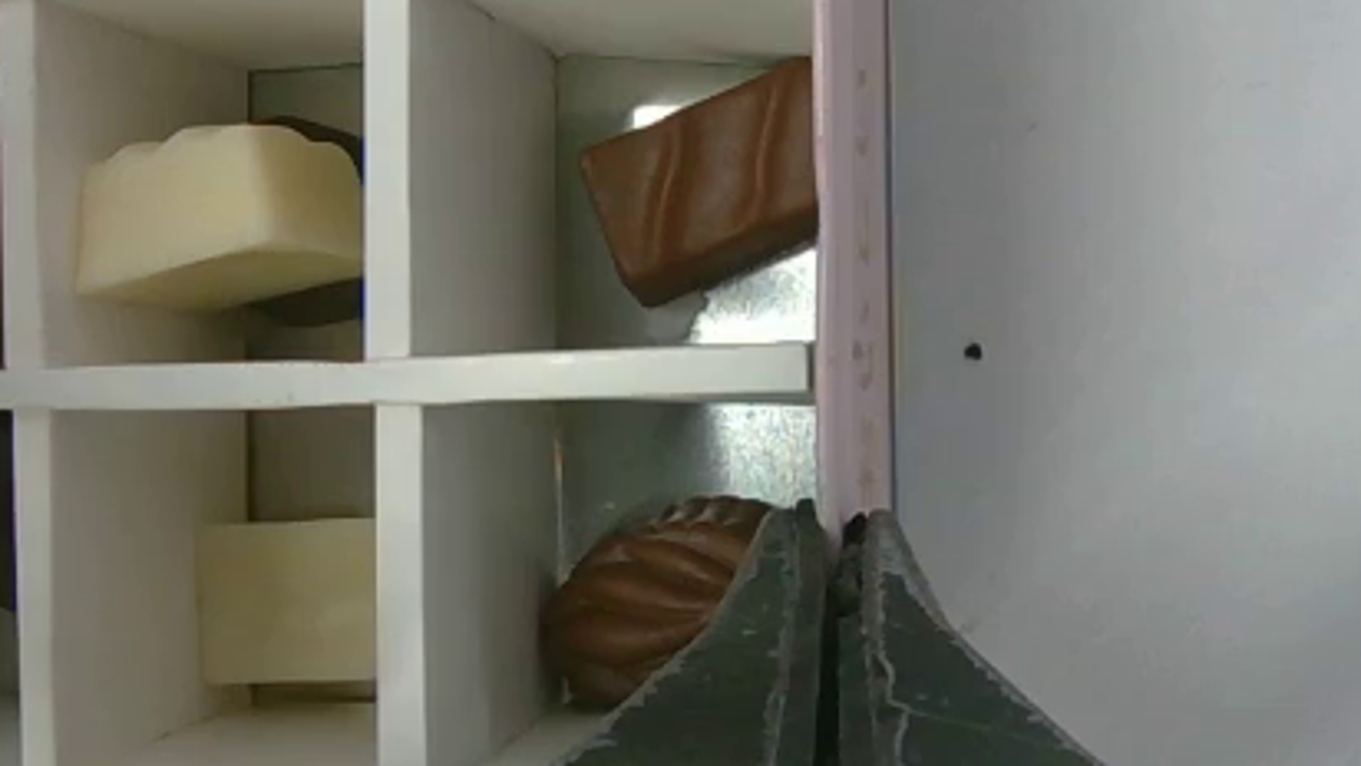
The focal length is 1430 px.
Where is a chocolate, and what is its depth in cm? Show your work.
Position in the image: (705, 176)
Opposite edges: (687, 106), (754, 264)
Apparent span = √((754 - 687)² + (264 - 106)²) = 172 px
Actual span ≈ 2.1 cm
Distance = focal length × actual span / apparent span = 1430 × 2.1 / 172 = 17.5 cm
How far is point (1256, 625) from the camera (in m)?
0.213
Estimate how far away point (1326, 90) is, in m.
0.213
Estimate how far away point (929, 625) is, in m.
0.108
